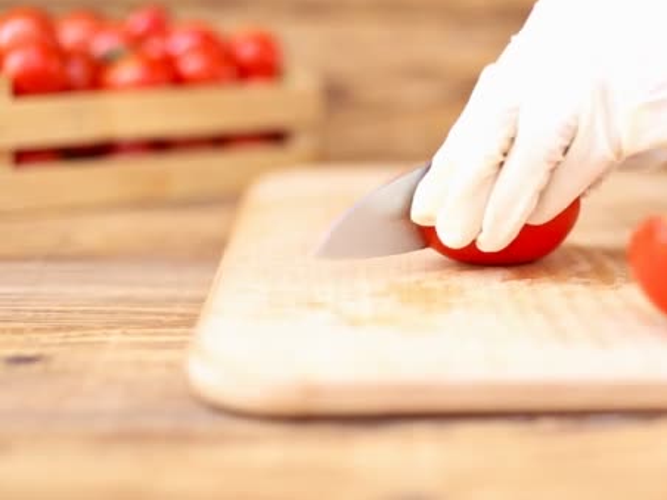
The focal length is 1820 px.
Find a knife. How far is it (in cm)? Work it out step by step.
Pixel: (377, 223)
Edge pixels: (318, 257), (428, 168)
Size in the image = sqrt((428 - 318)^2 + (257 - 168)^2) = 141 px
Physical size: about 5.7 cm
Distance from the camera = focal length * physical size / size in the image = 1820 * 5.7 / 141 = 73.6 cm
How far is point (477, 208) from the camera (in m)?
0.70
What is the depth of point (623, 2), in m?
0.72
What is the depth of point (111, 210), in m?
0.94
